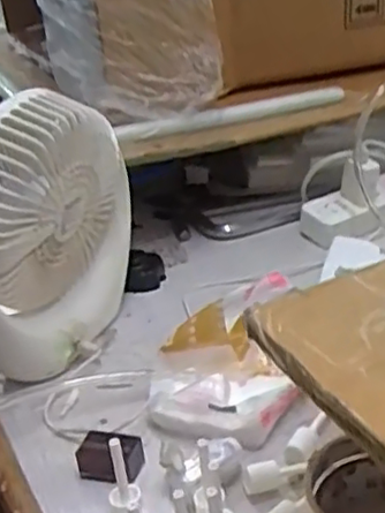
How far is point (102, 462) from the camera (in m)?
0.481
